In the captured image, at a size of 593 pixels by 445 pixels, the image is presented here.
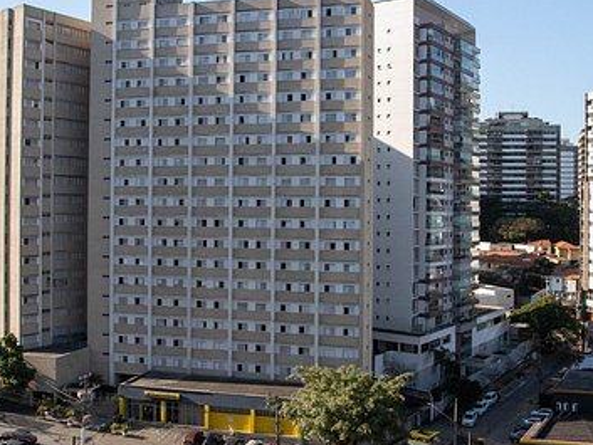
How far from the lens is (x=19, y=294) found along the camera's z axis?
81047 millimetres

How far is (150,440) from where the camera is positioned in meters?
67.0

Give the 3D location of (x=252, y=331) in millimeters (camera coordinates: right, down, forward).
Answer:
(-4472, 11277, 76606)

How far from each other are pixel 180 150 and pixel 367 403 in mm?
38105

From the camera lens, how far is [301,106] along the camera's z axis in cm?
7594

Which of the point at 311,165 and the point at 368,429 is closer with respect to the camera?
the point at 368,429

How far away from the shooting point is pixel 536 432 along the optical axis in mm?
58947

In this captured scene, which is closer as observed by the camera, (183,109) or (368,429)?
(368,429)

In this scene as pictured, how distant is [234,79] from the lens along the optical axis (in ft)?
257

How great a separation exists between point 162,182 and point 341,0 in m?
27.1

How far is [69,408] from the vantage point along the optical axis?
7481cm

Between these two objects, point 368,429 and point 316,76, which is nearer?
point 368,429

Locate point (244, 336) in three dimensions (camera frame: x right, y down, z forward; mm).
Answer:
(-5355, 11828, 76838)

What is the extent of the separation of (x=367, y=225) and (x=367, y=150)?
24.9ft

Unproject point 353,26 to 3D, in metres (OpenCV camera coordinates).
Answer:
(5.89, -20.19, 75.14)

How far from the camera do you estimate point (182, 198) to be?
79593mm

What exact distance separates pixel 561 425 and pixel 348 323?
2249 cm

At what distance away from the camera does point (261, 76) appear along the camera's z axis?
77.7m

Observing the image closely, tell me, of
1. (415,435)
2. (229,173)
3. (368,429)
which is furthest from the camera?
(229,173)

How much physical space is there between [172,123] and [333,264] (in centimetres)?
2358

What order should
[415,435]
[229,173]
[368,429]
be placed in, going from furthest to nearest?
[229,173], [415,435], [368,429]

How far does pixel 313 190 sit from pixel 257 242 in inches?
317

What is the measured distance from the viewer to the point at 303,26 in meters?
76.6
